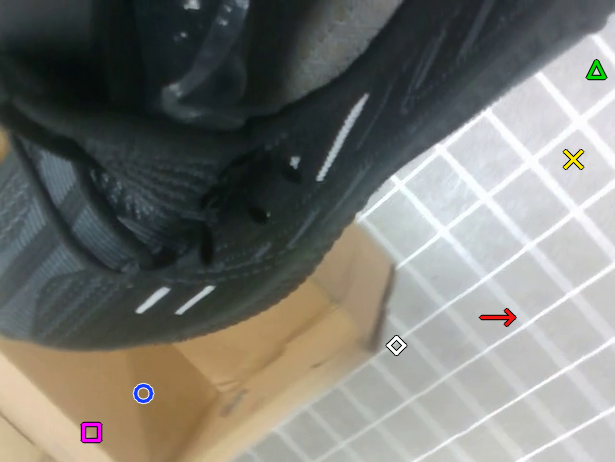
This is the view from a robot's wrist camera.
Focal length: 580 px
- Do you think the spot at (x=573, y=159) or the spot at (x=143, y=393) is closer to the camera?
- The spot at (x=573, y=159) is the nearer one.
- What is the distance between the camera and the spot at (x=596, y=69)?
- 38.1 cm or so.
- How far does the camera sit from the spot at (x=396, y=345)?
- It's 48.0 cm away.
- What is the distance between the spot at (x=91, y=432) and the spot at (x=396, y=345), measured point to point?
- Best guess: 24.0 cm.
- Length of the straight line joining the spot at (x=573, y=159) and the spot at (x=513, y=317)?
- Around 12.8 cm, point to point.
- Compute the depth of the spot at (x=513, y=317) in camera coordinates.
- Depth: 45.0 cm.
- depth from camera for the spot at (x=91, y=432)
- Maybe 41.5 cm.
